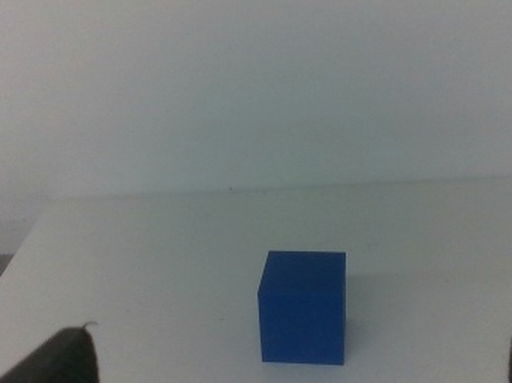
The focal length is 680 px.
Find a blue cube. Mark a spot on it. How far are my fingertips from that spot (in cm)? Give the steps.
Where the fingertips would meet: pixel (303, 372), depth ≈ 11.9 cm
Blue cube: pixel (303, 277), depth ≈ 40.7 cm
Ahead = object depth - fingertip depth = 40.7 - 11.9 = 28.8 cm
Right of the fingertips ≈ 0.9 cm
Down from the fingertips ≈ 1.8 cm
Total distance = √(ahead² + right² + down²) = √(28.8² + 0.9² + 1.8²) = 28.9 cm
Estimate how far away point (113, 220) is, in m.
0.599
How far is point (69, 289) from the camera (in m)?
0.502
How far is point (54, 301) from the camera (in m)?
0.488
